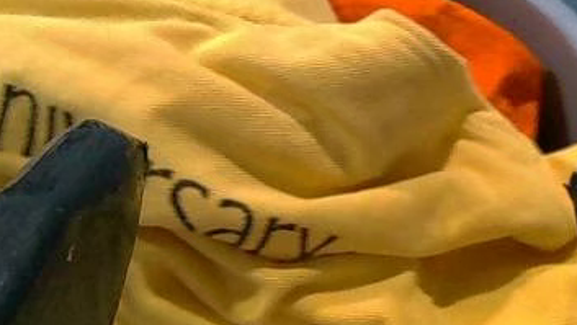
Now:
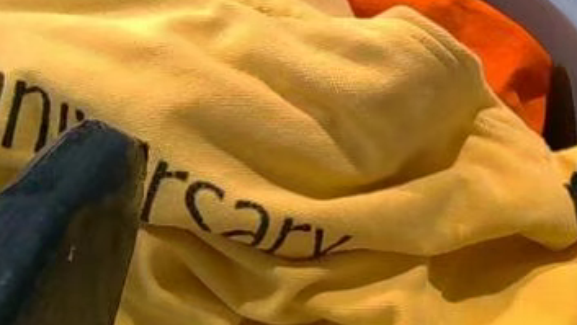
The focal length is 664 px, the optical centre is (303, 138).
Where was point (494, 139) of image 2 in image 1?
[483, 142]
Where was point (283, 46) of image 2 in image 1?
[266, 57]
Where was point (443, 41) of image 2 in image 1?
[426, 47]
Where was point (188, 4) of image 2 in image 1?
[172, 18]
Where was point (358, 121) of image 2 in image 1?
[341, 121]
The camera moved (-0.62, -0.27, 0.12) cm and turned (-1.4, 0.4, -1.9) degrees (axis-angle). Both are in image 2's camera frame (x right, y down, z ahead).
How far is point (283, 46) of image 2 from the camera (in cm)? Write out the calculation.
In image 1: (266, 57)
Lens distortion: small
With the camera's turn undone = (266, 57) rotated by (1.4, -0.4, 1.9) degrees = (264, 39)
Disparity in x = 264 - 283 = -19 px
Pixels from centre = 264 - 303 = -39 px
Depth = (focal length * move right - pixels from centre * move ahead) / disparity = (664 * (-0.62) - (-39) * 0.12) / (-19) = (-411.68 - (-4.68)) / (-19) = -407 / (-19) = 21.4 cm
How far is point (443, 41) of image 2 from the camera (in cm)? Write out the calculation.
In image 1: (426, 47)
Lens distortion: small
With the camera's turn undone = (426, 47) rotated by (1.4, -0.4, 1.9) degrees = (425, 35)
Disparity in x = 425 - 443 = -18 px
Pixels from centre = 425 - 303 = 122 px
Depth = (focal length * move right - pixels from centre * move ahead) / disparity = (664 * (-0.62) - 122 * 0.12) / (-18) = (-411.68 - 14.64) / (-18) = -426.32 / (-18) = 23.7 cm
